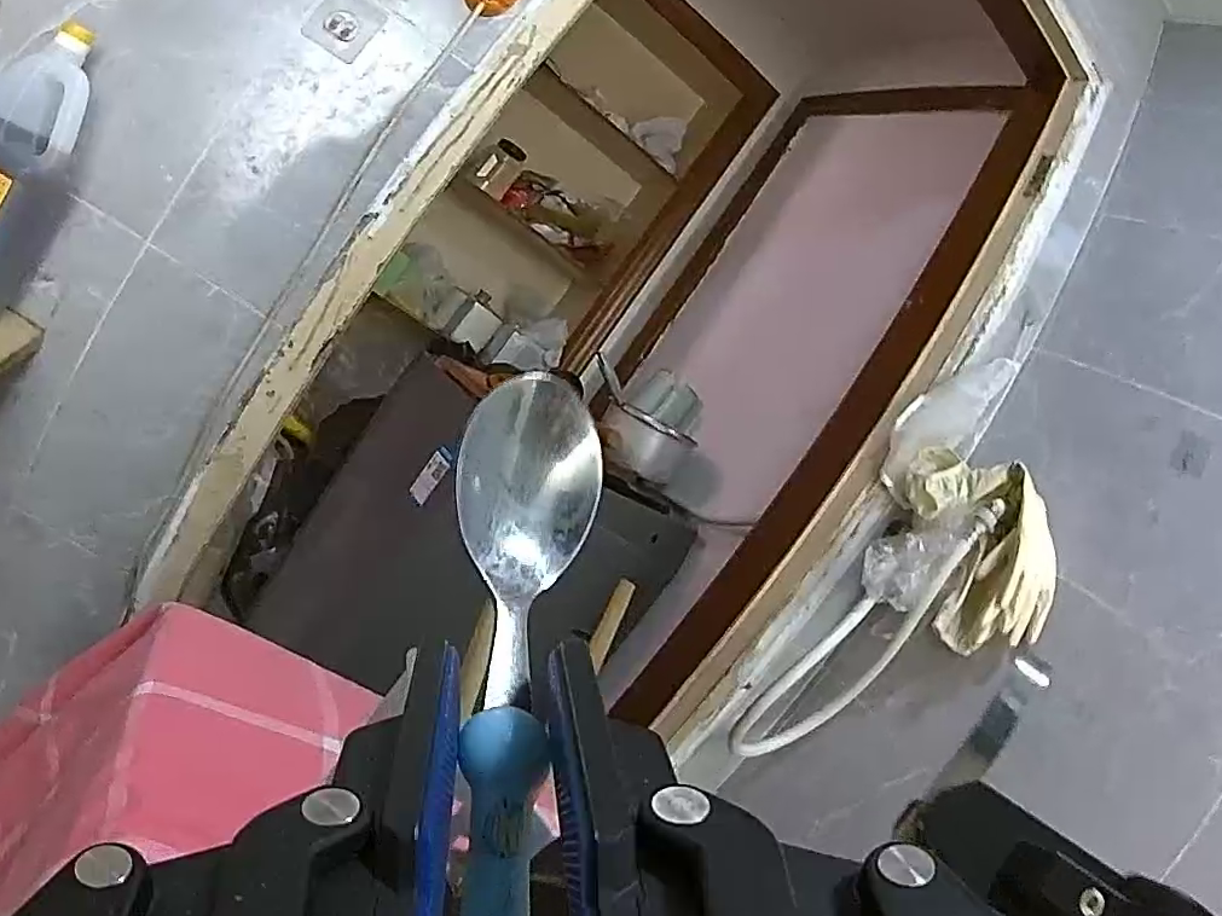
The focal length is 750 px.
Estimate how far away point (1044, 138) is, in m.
0.873
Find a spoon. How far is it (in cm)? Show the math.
Location: (528, 452)
Edges: (464, 543), (586, 536)
Size in pixels = sqrt((586 - 464)^2 + (543 - 536)^2) = 122 px
Physical size ≈ 2.3 cm
Depth = focal length * physical size / size in pixels = 750 * 2.3 / 122 = 14.1 cm
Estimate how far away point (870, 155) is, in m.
1.513
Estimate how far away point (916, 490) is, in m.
0.868
